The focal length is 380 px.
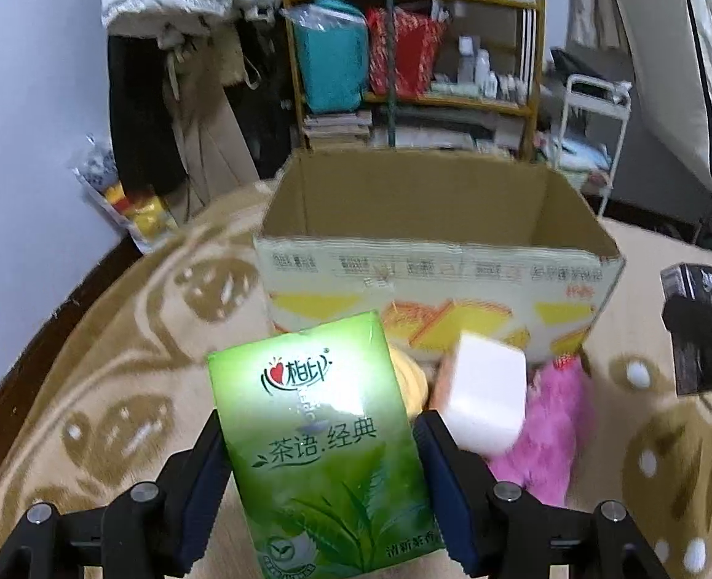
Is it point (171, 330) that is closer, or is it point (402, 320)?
point (402, 320)

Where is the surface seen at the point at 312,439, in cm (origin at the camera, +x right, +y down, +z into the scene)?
(-1.1, 3.8, 9.2)

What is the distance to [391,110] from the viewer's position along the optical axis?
35.55 inches

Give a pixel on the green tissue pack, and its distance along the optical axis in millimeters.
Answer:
[319, 447], 91 millimeters

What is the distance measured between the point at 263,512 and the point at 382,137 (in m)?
1.100

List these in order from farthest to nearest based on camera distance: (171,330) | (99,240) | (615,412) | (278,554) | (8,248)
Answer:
(99,240), (8,248), (171,330), (615,412), (278,554)

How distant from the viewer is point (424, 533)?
0.278ft

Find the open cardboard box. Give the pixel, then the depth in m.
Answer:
[428, 282], 0.226 m

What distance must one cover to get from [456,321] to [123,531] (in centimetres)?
22.9

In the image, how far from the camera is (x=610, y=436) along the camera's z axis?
0.757ft

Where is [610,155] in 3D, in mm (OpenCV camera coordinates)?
(755, -407, 883)

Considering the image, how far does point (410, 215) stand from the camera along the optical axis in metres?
0.355

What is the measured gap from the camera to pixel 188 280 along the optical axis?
1.262ft

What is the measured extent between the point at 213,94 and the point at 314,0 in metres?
0.382

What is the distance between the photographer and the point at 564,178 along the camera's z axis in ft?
0.955

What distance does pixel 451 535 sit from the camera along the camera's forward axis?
0.071 metres

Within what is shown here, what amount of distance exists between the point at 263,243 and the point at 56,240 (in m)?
1.028

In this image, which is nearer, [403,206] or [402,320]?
[402,320]

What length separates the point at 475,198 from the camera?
13.31 inches
